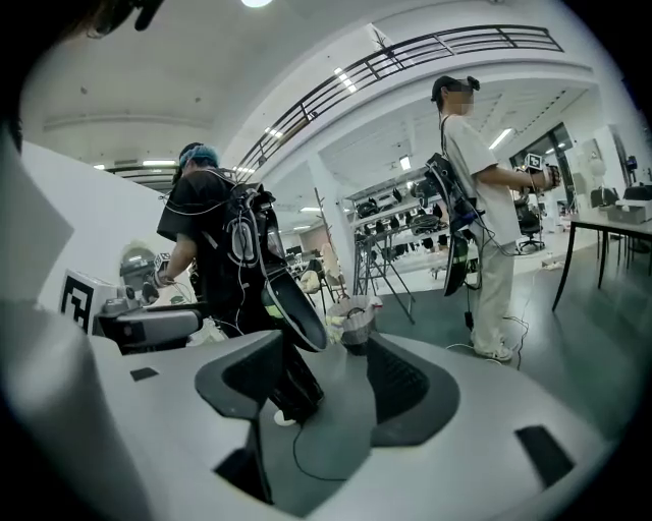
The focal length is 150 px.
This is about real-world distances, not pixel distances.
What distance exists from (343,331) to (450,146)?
142.3cm

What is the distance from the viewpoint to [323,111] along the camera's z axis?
7.309 ft

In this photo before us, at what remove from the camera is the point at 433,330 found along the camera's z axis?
1.158 m

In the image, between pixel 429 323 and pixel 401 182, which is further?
pixel 401 182

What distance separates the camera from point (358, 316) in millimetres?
1191

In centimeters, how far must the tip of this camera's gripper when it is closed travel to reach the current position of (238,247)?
58.8

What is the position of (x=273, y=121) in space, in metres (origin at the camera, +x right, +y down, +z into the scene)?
(-1.161, -3.021, 2.741)

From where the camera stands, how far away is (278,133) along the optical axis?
2789 mm

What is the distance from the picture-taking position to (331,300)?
9.043 feet

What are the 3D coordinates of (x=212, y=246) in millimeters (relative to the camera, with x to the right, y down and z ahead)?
(-471, -36, 563)

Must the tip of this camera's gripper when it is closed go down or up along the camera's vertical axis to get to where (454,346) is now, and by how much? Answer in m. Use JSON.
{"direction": "down", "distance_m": 0.653}

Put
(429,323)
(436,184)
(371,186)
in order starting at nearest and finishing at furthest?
(436,184) < (429,323) < (371,186)

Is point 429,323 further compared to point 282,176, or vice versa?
point 282,176

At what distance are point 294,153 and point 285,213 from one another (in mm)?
3060

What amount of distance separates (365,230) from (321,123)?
1.953 metres

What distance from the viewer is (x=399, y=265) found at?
7.473ft

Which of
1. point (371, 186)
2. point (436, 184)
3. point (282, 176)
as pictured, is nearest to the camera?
point (436, 184)

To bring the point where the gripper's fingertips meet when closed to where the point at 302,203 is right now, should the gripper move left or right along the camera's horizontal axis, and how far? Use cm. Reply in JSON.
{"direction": "left", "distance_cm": 77.4}

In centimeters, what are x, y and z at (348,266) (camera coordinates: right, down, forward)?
(36.7, 16.6, 235.7)

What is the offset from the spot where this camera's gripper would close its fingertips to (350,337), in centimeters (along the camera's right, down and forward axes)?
(23.0, 65.7, 112.6)

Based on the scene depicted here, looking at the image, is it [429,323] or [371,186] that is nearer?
[429,323]

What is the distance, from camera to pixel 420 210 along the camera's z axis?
7.427ft

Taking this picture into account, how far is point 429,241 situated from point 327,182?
1897 millimetres

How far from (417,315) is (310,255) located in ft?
17.677

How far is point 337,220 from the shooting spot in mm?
2273

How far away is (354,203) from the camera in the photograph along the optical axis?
277.3cm

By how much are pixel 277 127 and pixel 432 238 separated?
3.823 meters
